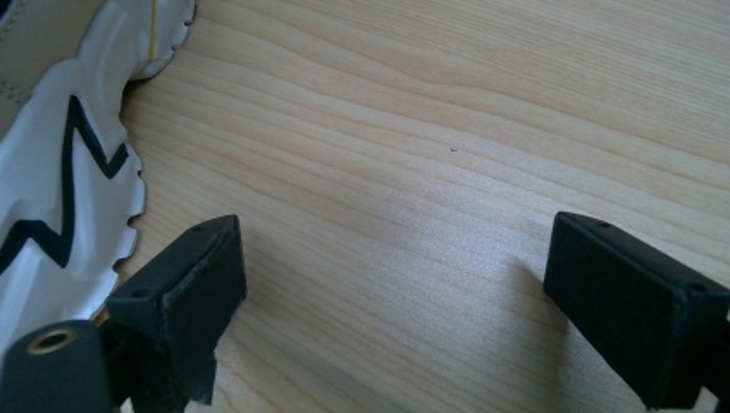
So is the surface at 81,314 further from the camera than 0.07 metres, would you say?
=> yes
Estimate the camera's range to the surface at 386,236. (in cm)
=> approx. 10.9 centimetres
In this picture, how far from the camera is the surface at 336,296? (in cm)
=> approx. 10.1 centimetres
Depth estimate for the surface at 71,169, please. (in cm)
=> approx. 9.2 centimetres
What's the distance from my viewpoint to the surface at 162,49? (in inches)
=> approx. 5.4 inches
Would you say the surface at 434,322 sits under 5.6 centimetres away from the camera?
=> no
